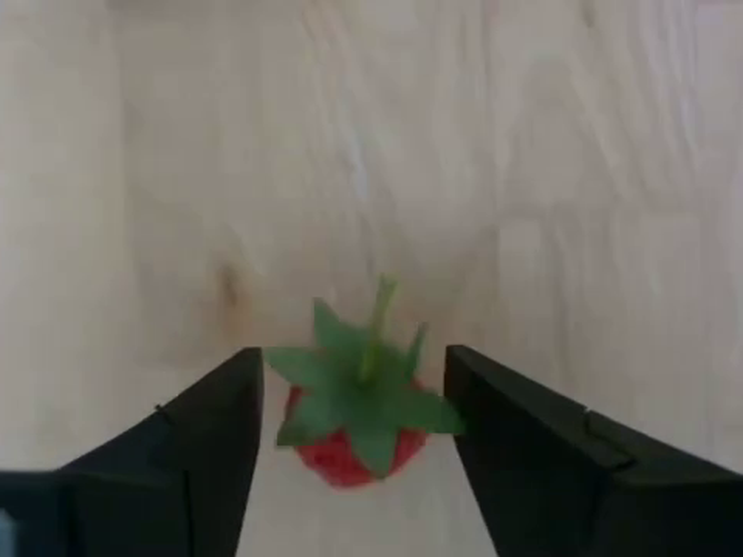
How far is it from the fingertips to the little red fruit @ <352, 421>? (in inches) about 0.5 in
